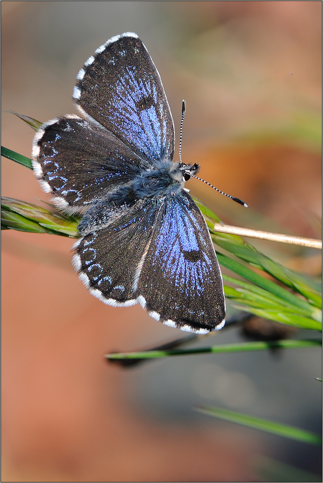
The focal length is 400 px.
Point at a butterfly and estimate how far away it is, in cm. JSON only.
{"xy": [131, 192], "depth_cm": 3.6}
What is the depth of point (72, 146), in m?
0.04
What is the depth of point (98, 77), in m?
0.04
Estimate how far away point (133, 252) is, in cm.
3.4
